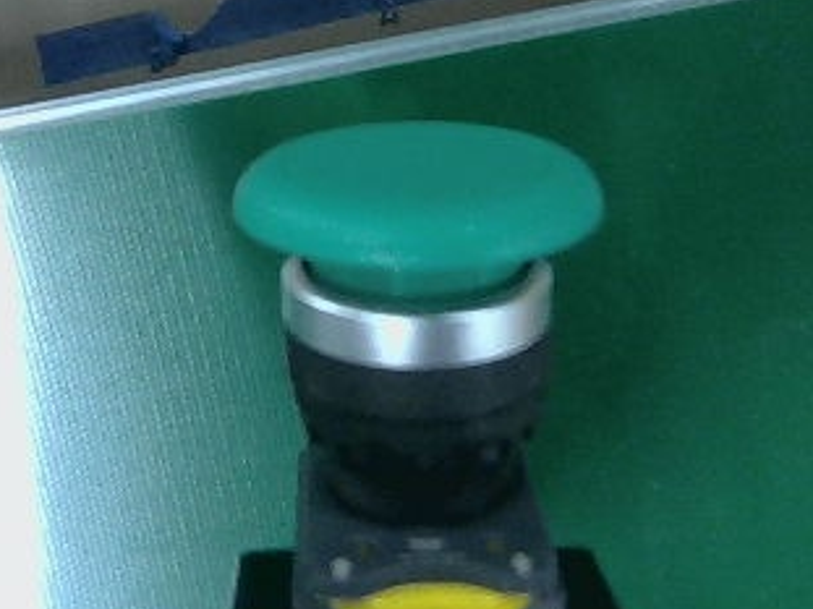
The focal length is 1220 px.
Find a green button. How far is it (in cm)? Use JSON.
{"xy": [403, 213], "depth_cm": 13.4}
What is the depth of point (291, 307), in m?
0.140
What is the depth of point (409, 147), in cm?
15.3
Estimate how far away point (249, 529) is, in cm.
18.4
